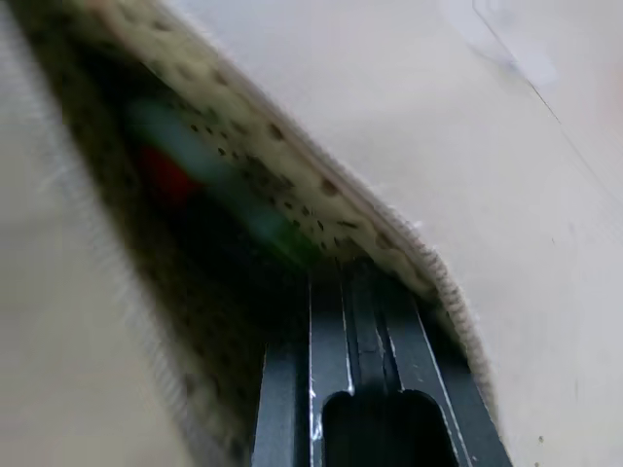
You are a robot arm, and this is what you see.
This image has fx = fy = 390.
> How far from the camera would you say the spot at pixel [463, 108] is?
24.4 cm
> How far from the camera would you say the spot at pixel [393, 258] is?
7.2 cm
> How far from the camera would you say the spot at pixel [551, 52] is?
28.6 cm
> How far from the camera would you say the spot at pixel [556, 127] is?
26.4 cm
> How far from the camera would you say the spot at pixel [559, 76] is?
28.1 cm
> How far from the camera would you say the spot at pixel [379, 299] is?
6.9 cm
